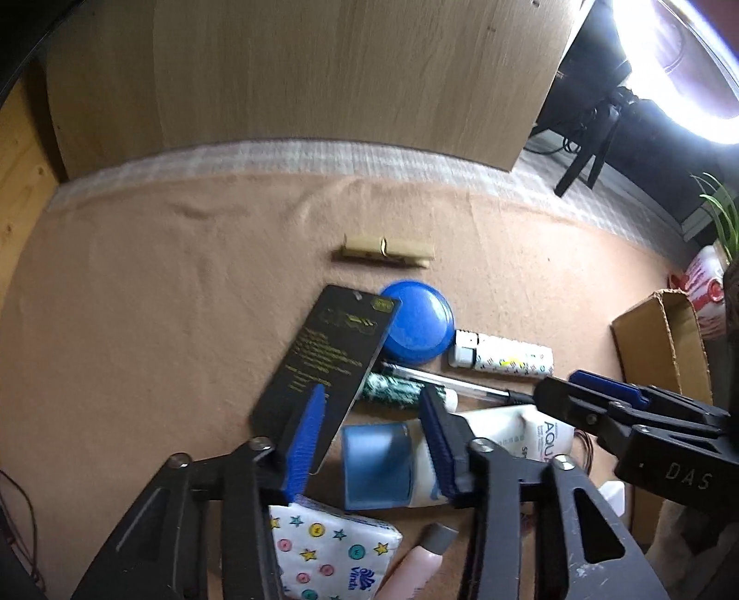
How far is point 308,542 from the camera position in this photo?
93 millimetres

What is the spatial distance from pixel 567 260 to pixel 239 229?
294 millimetres

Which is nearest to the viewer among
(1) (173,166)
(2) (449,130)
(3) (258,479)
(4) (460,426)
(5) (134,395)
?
(3) (258,479)

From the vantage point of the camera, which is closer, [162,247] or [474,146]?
[162,247]

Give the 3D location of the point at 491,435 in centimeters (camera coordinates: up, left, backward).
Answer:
(-5.9, -5.8, -12.1)

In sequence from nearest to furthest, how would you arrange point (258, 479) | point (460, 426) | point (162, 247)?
point (258, 479) < point (460, 426) < point (162, 247)

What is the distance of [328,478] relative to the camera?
131 millimetres

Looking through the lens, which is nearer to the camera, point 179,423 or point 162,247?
point 179,423

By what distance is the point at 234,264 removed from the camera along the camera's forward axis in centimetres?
16.7

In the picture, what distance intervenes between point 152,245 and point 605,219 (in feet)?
1.81

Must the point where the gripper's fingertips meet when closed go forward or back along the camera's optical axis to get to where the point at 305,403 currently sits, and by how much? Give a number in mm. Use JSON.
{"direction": "back", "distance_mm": 31}

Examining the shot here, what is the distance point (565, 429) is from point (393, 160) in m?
0.26

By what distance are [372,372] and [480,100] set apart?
10.50 inches

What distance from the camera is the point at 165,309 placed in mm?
147

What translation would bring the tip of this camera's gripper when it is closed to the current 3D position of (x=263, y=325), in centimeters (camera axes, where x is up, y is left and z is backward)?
(2.8, 6.3, -2.6)

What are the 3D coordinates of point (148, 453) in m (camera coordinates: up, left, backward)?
(-0.081, 0.129, -0.112)

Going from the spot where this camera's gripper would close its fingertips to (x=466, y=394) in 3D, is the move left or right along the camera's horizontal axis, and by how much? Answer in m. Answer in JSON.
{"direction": "right", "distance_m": 0.058}

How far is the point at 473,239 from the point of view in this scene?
21.3cm

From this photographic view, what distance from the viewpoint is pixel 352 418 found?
146 mm

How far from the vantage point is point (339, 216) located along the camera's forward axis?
19.6cm

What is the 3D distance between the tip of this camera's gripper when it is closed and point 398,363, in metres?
0.03

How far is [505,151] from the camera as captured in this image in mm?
253

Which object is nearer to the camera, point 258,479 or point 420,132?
point 258,479

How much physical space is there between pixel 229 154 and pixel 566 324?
1.101 feet

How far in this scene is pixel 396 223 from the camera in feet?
0.67

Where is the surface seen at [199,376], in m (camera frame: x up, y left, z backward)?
(-0.035, 0.098, -0.137)

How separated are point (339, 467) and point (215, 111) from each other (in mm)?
303
